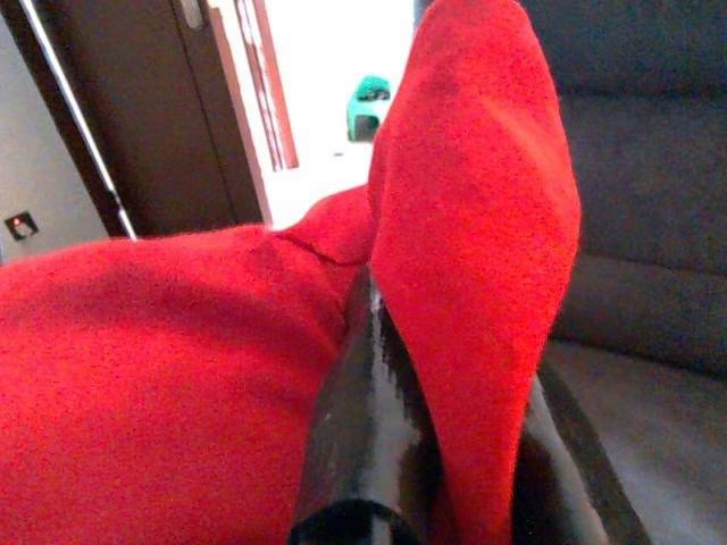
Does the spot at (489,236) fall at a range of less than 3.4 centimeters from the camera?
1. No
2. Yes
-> 1. No
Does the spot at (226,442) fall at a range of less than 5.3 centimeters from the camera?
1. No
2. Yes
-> 1. No
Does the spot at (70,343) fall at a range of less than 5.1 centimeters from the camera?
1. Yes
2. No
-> 2. No
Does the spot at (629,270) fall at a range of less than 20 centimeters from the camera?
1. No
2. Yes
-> 1. No
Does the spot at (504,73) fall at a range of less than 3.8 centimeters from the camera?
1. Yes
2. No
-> 2. No
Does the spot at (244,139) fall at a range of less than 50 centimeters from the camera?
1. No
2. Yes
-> 1. No
